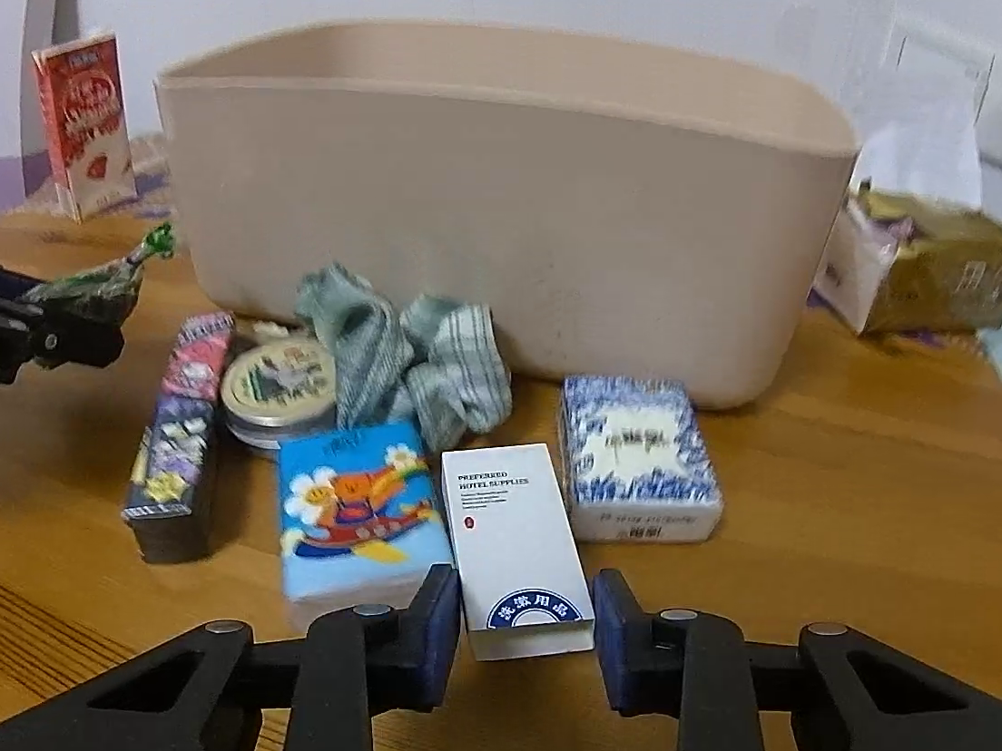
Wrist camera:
Prompt: the white box located at (525,591) how wide
(in cm)
Response: 2.6cm.

Prompt: Could you tell me how far apart the white box located at (525,591) and the blue tissue pack located at (364,534) really are? (in cm)
Response: 6.7cm.

Prompt: farther from camera: the blue-patterned pack located at (636,464) or the white box located at (525,591)?
Response: The blue-patterned pack.

